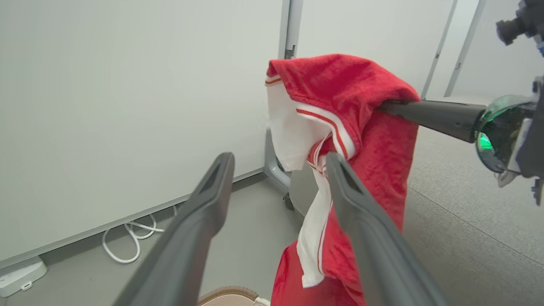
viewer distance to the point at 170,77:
22 in
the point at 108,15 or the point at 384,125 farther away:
the point at 108,15
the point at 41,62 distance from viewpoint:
17 in
